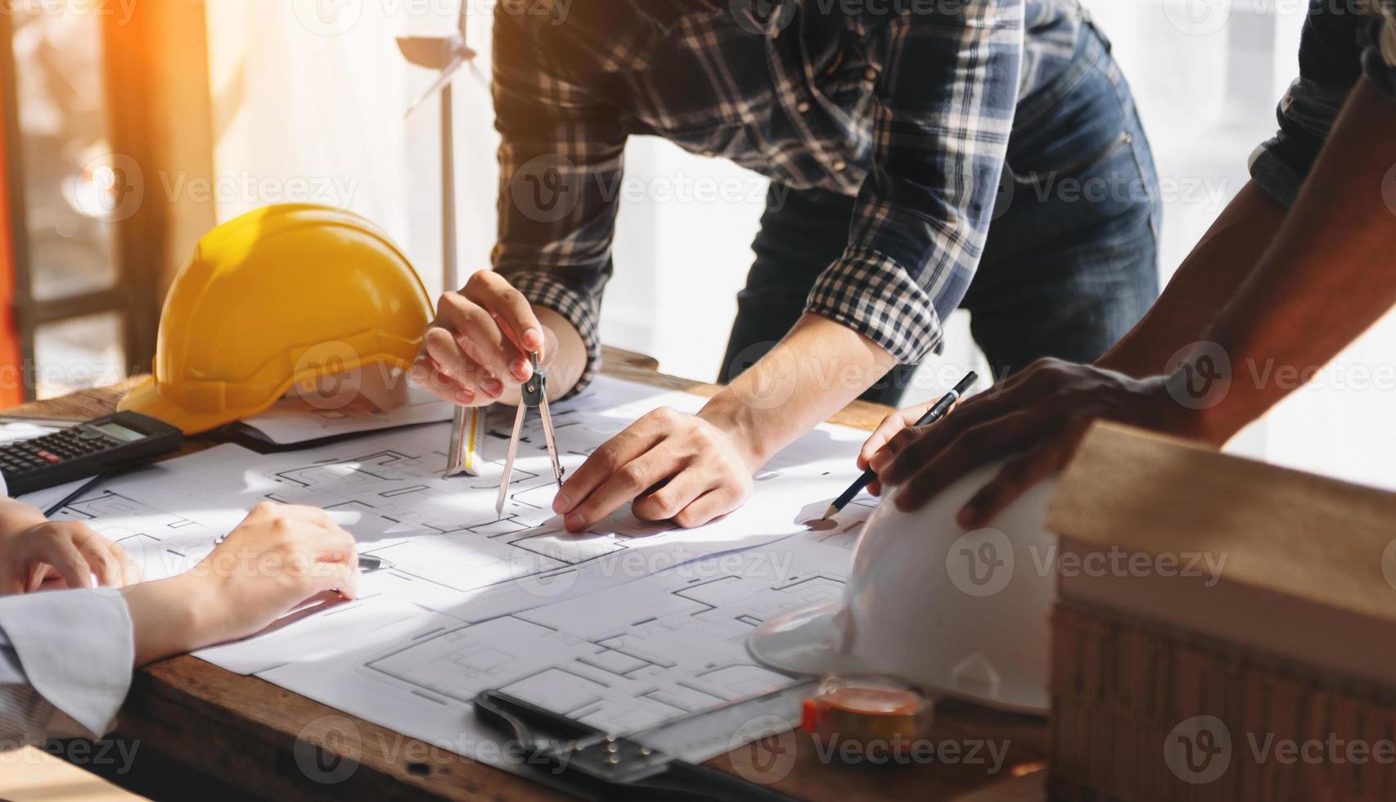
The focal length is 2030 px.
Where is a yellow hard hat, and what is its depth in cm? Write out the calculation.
Location: (278, 313)
Edge pixels: (119, 405), (403, 257)
Apparent size = sqrt((403 - 119)^2 + (405 - 257)^2) = 320 px
Real size ≈ 26.5 cm
Distance from the camera = focal length * real size / apparent size = 2030 * 26.5 / 320 = 168.1 cm
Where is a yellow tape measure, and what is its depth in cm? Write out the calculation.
Location: (867, 710)
Edge pixels: (803, 707), (934, 713)
Apparent size = sqrt((934 - 803)^2 + (713 - 707)^2) = 131 px
Real size ≈ 7.2 cm
Distance from the camera = focal length * real size / apparent size = 2030 * 7.2 / 131 = 111.6 cm
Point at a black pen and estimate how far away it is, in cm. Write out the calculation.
Location: (921, 422)
Edge pixels: (821, 519), (978, 373)
Apparent size = sqrt((978 - 821)^2 + (519 - 373)^2) = 214 px
Real size ≈ 16.3 cm
Distance from the camera = focal length * real size / apparent size = 2030 * 16.3 / 214 = 154.6 cm
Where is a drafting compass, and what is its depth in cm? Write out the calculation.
Location: (525, 403)
Edge pixels: (502, 515), (536, 353)
Apparent size = sqrt((536 - 502)^2 + (515 - 353)^2) = 166 px
Real size ≈ 12.6 cm
Distance from the camera = focal length * real size / apparent size = 2030 * 12.6 / 166 = 154.1 cm
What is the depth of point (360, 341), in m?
1.703
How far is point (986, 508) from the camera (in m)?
1.163
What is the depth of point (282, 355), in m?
1.673
